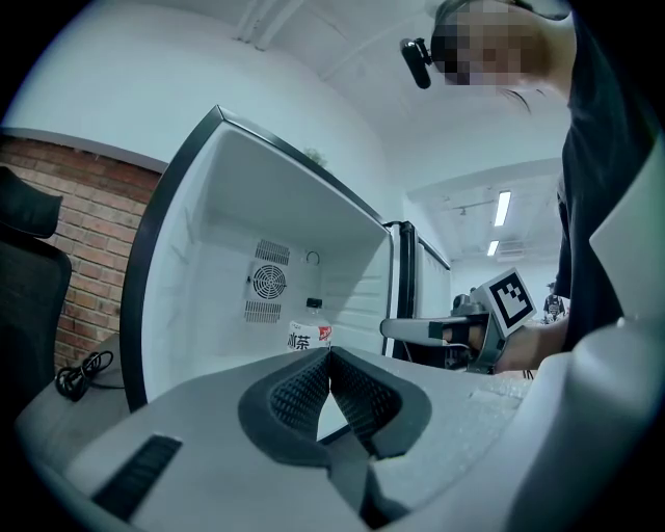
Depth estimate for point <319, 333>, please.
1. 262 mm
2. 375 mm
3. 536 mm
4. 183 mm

1

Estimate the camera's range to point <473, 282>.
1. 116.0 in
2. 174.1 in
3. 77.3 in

2

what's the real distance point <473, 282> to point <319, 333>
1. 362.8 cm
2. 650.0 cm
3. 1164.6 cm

2

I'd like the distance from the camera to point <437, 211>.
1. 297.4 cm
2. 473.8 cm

1

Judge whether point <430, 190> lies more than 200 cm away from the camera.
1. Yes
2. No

2

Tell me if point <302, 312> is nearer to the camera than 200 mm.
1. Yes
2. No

2

